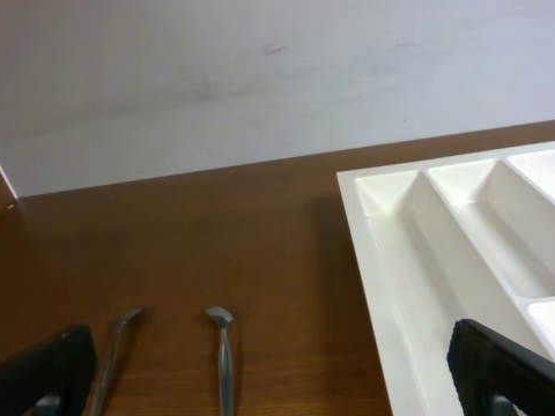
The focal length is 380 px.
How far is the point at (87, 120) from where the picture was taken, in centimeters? Approximately 60.1 centimeters.
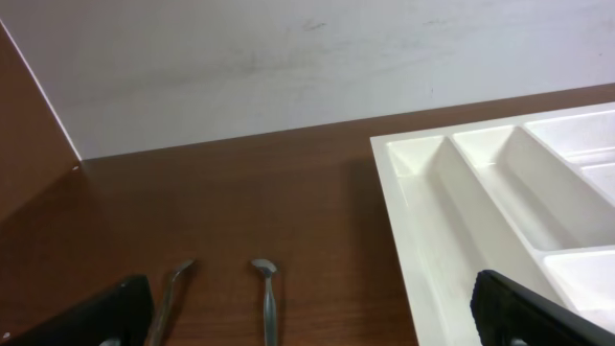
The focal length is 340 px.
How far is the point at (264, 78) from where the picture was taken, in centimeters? Approximately 58.2 centimeters.
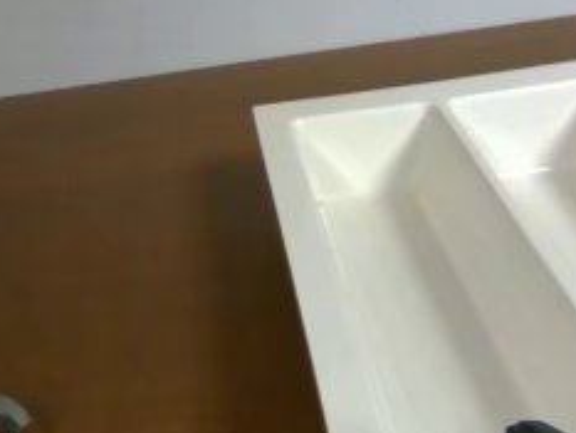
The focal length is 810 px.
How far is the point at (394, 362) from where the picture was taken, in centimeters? Approximately 34.1 centimeters.
